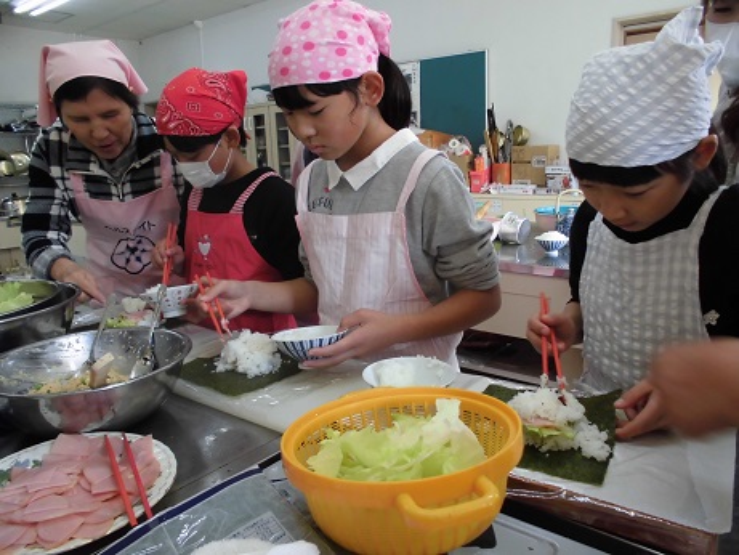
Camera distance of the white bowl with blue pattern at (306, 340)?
That's 120.9 cm.
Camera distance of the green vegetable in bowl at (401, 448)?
That's 82.9 cm.
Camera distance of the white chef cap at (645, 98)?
That's 107.0 cm.
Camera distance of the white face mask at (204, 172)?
That's 162.3 cm.
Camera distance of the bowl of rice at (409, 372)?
That's 116.0 cm.
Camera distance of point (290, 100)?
That's 128.0 cm.
